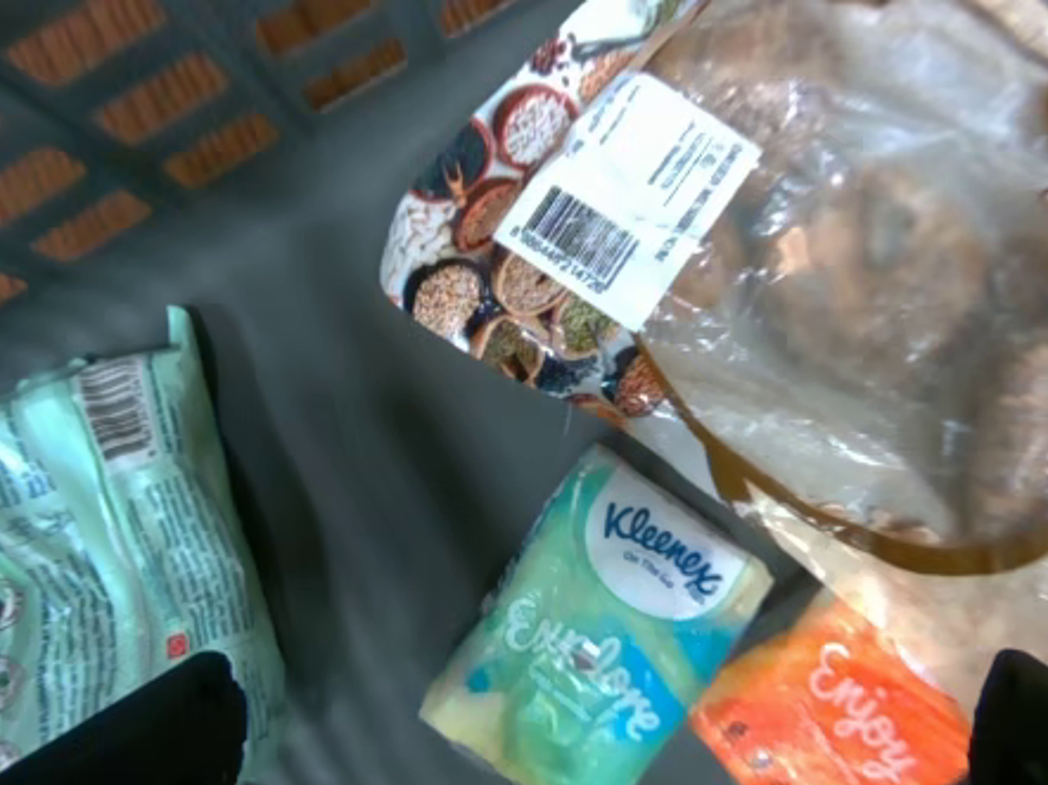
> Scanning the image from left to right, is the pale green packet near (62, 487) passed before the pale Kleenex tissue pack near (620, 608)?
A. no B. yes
B. yes
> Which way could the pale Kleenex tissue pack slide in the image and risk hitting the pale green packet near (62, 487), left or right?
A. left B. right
A. left
